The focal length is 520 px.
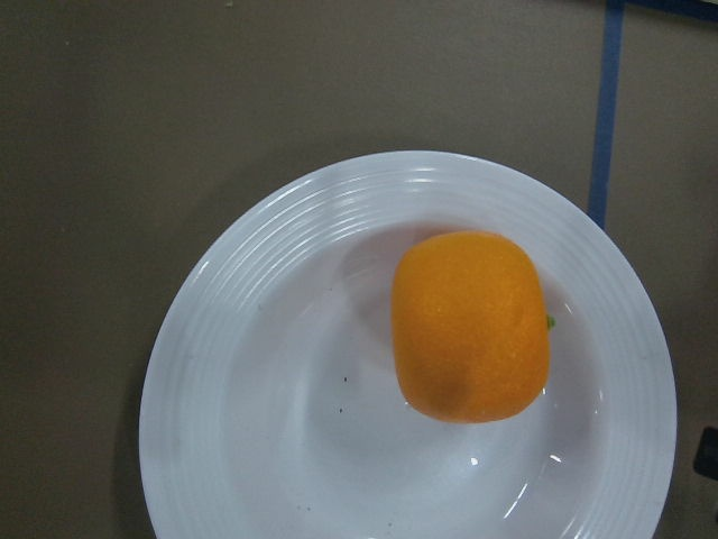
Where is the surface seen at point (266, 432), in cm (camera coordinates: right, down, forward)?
(-3.9, 6.9, 22.2)

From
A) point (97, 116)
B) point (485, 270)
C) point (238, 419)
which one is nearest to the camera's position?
point (485, 270)

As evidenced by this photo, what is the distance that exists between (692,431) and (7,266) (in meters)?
0.339

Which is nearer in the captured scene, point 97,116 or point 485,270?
point 485,270

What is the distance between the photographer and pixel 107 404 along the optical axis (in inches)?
8.99

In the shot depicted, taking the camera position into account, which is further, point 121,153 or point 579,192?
point 579,192

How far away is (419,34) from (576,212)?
0.116m

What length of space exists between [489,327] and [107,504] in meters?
0.181

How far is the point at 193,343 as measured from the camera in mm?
202

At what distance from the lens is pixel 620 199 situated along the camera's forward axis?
0.267 meters

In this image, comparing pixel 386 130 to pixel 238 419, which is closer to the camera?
pixel 238 419

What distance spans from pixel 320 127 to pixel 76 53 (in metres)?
0.114

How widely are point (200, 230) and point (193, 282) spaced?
4.4 cm

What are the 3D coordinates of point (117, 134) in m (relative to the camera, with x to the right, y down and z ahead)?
(-0.109, -0.062, 0.235)

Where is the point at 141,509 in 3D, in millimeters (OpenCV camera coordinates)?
(-95, 104, 228)

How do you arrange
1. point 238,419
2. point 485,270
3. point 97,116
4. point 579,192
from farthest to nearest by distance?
point 579,192
point 97,116
point 238,419
point 485,270

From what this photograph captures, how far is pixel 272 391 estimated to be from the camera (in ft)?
0.737

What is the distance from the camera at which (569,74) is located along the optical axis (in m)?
0.266

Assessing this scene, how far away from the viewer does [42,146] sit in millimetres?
230

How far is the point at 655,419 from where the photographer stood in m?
0.227

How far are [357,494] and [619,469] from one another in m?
0.116

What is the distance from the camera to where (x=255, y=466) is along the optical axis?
216mm

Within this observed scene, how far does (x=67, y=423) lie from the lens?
0.226 meters
